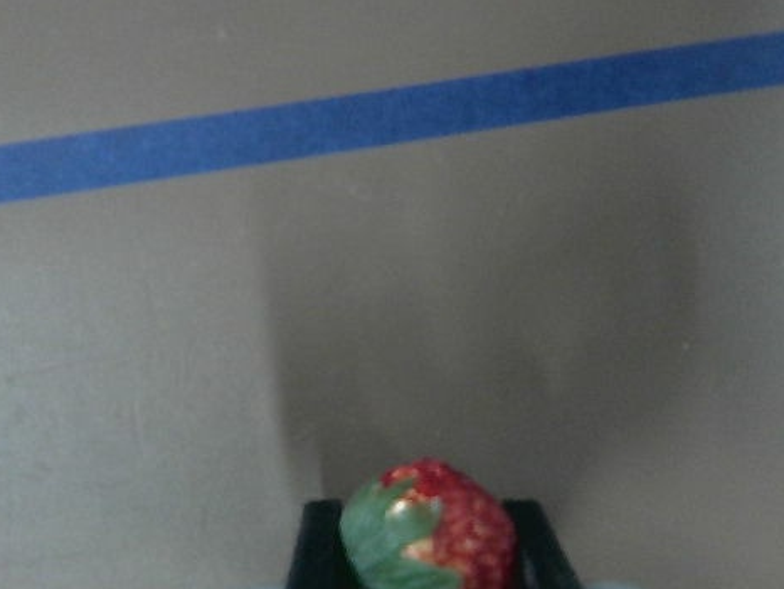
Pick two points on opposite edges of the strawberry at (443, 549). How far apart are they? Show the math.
Physical size ~ 2.9 cm
Opposite edges: (349, 581), (511, 527)
Size in pixels = sqrt((511 - 349)**2 + (581 - 527)**2) = 171 px
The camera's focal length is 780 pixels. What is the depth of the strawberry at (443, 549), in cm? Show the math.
Depth = focal length * physical size / size in pixels = 780 * 2.9 / 171 = 13.2 cm
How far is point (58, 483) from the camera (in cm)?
15.2
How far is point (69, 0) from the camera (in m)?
0.134
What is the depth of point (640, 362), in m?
0.160
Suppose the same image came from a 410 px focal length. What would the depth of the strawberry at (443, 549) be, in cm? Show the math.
Depth = focal length * physical size / size in pixels = 410 * 2.9 / 171 = 7.0 cm
